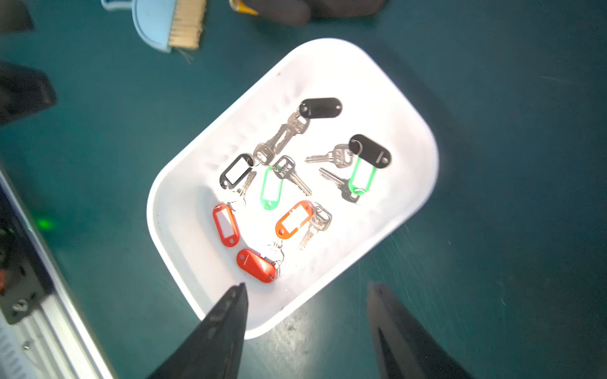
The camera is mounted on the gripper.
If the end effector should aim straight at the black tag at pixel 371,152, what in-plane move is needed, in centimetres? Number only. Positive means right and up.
[+6.9, +1.1]

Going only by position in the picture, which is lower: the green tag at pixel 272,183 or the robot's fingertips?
the robot's fingertips

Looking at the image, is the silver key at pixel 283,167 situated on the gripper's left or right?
left

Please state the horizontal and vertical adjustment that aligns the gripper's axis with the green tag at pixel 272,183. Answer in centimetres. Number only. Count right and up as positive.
[-4.1, -2.6]

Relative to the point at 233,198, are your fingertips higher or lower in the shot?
lower

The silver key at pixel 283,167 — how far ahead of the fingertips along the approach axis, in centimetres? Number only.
16.7

